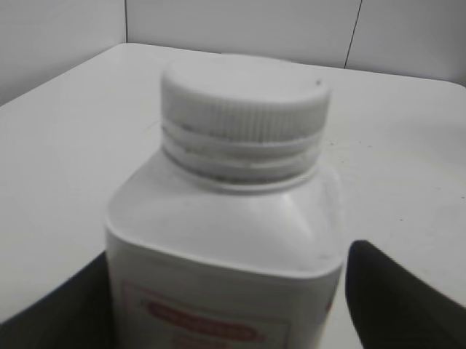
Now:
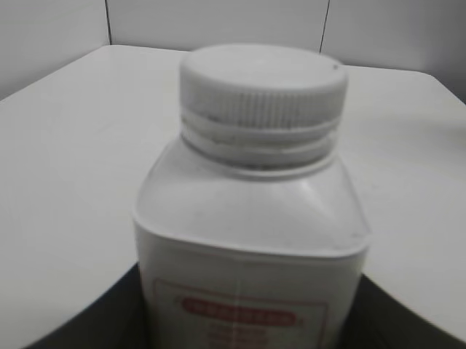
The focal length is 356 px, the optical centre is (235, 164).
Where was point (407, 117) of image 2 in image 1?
out of view
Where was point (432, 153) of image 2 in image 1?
out of view
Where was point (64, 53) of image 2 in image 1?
[83, 50]
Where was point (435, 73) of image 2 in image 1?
out of view
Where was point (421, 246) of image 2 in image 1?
out of view
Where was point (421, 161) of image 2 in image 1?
out of view
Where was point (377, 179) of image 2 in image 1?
out of view
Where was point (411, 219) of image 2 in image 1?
out of view
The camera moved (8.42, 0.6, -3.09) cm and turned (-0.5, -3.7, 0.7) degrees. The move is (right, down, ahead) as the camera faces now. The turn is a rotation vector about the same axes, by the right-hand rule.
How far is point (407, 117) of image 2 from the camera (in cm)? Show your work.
In image 1: out of view, so can't triangulate
Depth: about 47.7 cm
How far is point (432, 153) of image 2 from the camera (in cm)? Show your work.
In image 1: out of view, so can't triangulate
Depth: about 39.8 cm
